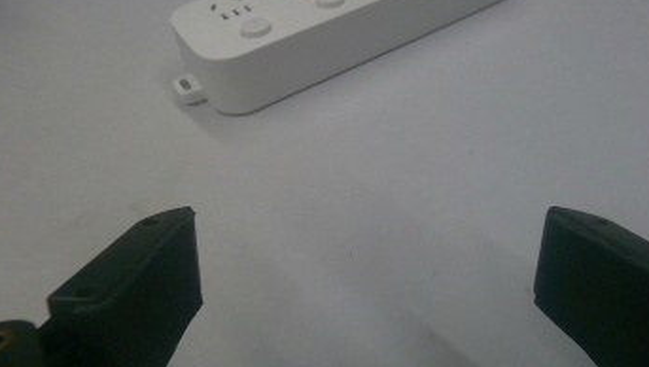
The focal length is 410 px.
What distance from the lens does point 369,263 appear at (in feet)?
0.47

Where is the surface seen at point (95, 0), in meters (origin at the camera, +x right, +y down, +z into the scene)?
(-0.171, -0.136, 0.309)

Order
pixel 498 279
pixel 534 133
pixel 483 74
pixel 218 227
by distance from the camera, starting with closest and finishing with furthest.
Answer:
pixel 498 279 < pixel 218 227 < pixel 534 133 < pixel 483 74

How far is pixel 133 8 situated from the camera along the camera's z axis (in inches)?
11.62

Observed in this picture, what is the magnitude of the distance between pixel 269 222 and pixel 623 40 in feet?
0.69

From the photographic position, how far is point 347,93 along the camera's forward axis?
0.683ft

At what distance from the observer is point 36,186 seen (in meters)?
0.18

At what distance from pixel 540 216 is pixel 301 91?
125mm

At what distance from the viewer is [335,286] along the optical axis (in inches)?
5.44

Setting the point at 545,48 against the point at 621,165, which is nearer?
the point at 621,165

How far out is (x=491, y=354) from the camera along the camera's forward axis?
12.0 centimetres

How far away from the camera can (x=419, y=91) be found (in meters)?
0.20

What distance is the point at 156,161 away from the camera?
187 mm

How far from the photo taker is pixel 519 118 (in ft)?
0.61

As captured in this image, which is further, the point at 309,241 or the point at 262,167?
the point at 262,167

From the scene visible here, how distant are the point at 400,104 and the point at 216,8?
10.6 cm

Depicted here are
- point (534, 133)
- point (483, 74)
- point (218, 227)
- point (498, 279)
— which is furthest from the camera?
point (483, 74)

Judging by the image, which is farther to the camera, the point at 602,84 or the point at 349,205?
the point at 602,84

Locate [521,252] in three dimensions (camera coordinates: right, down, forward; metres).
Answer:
(0.068, 0.024, 0.142)

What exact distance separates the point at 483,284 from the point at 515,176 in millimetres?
52

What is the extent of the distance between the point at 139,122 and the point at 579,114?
0.21 meters

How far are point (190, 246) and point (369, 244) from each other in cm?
7.7

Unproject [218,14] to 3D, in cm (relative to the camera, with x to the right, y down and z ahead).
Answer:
(-5.3, -8.5, 20.8)
